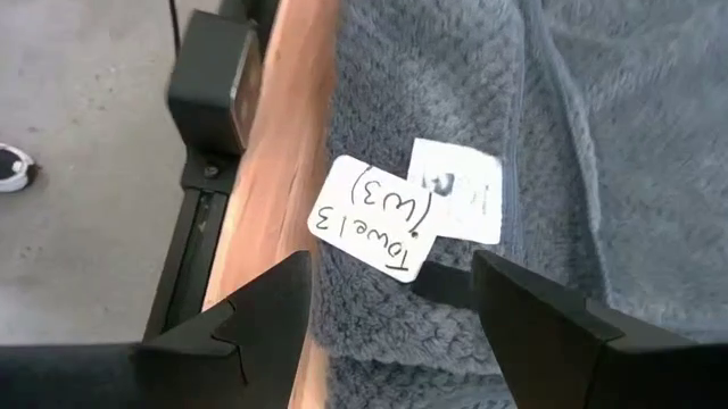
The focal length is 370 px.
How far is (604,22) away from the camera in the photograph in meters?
0.262

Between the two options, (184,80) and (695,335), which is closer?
(184,80)

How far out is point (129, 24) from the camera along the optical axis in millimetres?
996

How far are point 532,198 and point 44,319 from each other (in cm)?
98.1

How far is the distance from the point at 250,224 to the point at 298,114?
6.8 cm

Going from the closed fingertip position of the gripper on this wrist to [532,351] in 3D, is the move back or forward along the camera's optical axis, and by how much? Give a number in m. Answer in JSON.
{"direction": "back", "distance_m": 0.033}

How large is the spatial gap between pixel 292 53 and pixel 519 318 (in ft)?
0.633

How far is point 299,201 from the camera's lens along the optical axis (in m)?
0.190

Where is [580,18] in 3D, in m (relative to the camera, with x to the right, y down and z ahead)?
(0.153, -0.133, 0.259)

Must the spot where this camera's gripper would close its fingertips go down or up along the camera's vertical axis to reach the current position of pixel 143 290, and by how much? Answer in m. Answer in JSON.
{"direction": "down", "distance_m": 0.171}

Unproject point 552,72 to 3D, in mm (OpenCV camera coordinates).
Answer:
(120, -86, 235)

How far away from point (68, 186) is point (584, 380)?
1082 millimetres

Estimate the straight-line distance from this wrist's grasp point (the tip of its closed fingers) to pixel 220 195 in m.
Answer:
0.111

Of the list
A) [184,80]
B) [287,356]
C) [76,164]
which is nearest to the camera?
[287,356]

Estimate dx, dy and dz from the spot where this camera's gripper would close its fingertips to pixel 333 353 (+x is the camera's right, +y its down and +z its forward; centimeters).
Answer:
(-2.4, 4.5, 5.0)

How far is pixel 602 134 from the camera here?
0.763ft

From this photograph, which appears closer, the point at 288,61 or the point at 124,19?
the point at 288,61

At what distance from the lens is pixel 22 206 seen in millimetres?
825

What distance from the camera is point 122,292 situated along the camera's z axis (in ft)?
2.681

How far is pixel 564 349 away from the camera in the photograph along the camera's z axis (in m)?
0.066

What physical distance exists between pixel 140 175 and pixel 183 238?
86.6 cm

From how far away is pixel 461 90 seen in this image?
0.645 ft

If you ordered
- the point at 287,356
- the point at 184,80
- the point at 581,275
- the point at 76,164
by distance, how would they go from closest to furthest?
the point at 287,356, the point at 184,80, the point at 581,275, the point at 76,164

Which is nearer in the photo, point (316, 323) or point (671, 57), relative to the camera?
point (316, 323)

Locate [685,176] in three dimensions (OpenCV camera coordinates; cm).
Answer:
(20.6, -1.9, 23.5)

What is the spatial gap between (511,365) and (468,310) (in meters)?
0.083

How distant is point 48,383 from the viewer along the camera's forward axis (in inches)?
1.35
